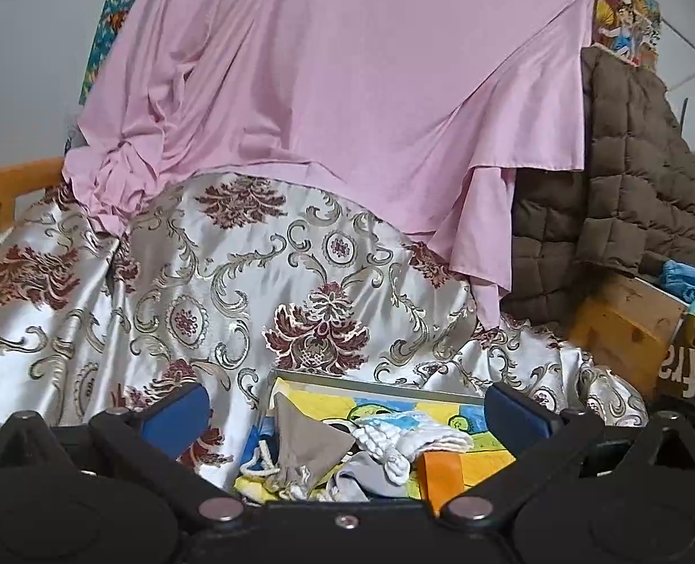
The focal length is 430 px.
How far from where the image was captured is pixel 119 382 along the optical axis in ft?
1.38

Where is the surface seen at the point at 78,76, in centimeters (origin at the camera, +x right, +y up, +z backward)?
(-79.7, 61.2, -97.2)

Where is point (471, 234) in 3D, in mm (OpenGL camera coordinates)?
(255, 98, -845)

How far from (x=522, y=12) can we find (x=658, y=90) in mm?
506

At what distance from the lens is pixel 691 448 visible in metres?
0.07

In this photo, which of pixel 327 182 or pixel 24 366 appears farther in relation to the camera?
pixel 327 182

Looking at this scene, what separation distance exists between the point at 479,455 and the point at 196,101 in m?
0.99

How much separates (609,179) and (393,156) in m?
0.56

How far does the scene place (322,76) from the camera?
999 millimetres

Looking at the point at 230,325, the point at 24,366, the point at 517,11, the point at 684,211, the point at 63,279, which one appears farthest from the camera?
the point at 517,11

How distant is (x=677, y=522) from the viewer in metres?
0.04

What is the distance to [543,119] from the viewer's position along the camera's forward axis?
804mm

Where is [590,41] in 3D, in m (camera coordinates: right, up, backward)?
(0.771, 0.767, -1.031)

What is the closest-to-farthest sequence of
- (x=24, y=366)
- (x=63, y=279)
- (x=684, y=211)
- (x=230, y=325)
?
(x=24, y=366) < (x=63, y=279) < (x=230, y=325) < (x=684, y=211)

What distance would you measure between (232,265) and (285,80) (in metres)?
0.59

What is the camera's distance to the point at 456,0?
0.99m

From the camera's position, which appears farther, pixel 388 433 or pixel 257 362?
pixel 257 362

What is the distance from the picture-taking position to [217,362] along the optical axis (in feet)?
1.82

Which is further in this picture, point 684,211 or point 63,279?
point 684,211

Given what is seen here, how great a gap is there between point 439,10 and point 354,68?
0.31m

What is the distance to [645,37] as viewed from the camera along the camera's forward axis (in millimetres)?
1099

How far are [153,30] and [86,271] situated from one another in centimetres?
80.8

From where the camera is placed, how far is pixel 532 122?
816mm
